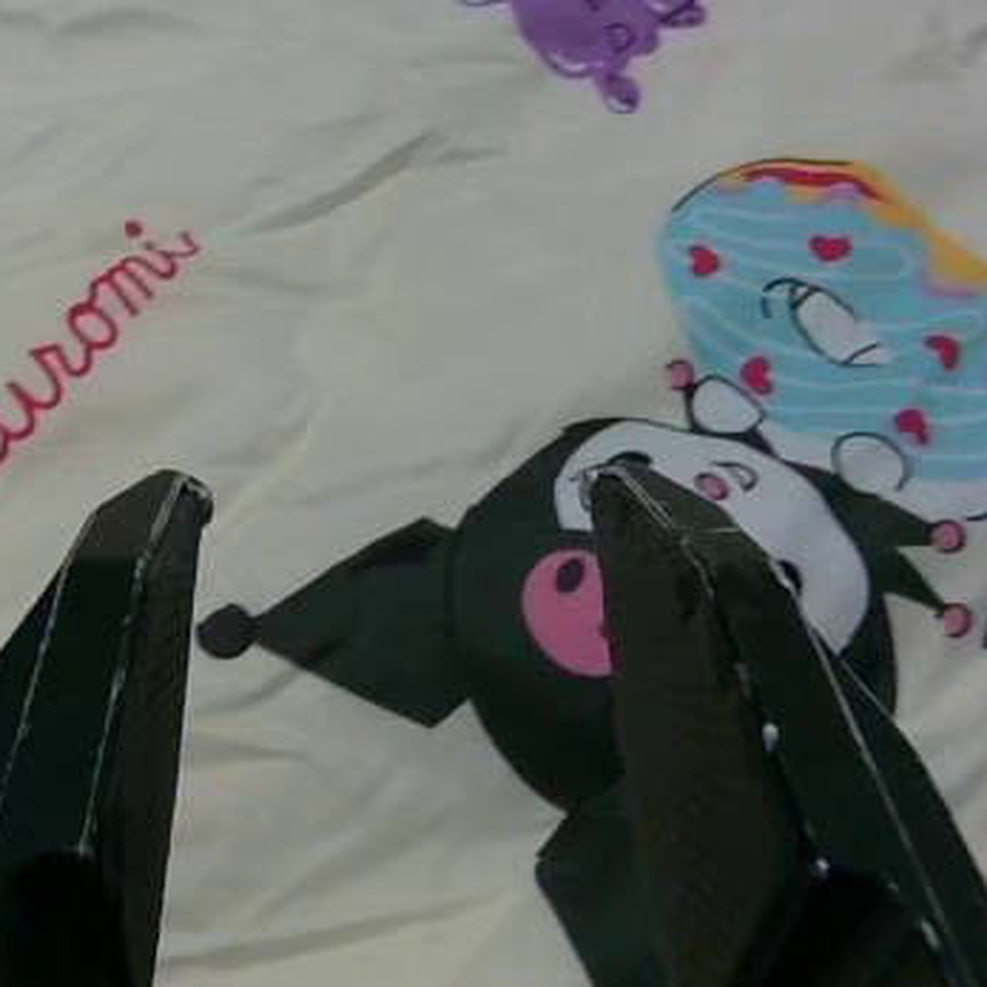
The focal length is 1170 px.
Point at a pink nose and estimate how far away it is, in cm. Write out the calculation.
Pixel: (564, 593)
Endpoints: (556, 554), (573, 672)
Size in pixels = sqrt((573 - 556)^2 + (672 - 554)^2) = 119 px
Actual size ≈ 3.4 cm
Depth = focal length * actual size / size in pixels = 1170 * 3.4 / 119 = 33.4 cm
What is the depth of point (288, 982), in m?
0.30
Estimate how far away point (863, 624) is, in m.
0.35
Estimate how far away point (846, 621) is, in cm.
34.6
